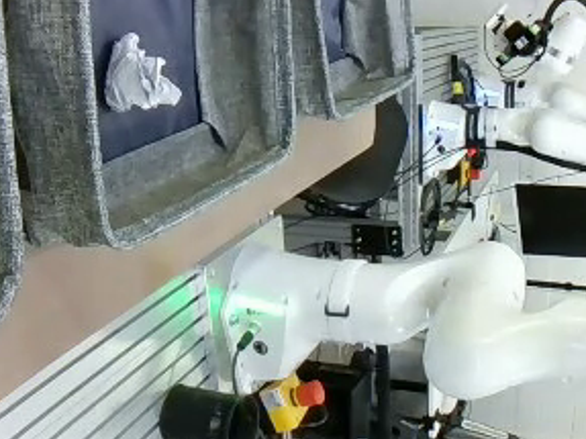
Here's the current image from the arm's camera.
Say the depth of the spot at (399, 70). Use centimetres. About 96.5 cm.
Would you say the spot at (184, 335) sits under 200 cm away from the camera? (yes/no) Yes.
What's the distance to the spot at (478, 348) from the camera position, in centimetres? About 84.5 cm.
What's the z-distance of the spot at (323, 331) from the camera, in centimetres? About 99.0 cm.
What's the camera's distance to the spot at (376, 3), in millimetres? About 934 mm.
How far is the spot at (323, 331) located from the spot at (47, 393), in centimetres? About 40.6 cm.
